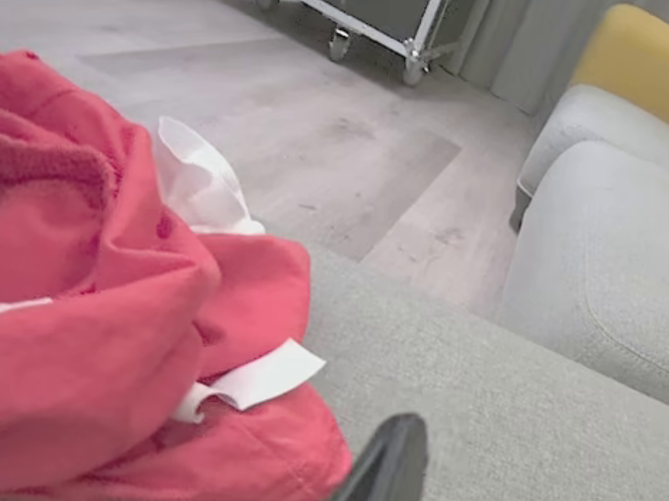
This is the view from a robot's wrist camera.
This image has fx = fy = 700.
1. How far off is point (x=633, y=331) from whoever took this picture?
around 62.1 cm
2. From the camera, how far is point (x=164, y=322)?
around 21.1 cm
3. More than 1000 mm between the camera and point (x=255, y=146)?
yes
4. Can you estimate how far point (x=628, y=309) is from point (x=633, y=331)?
around 3.4 cm
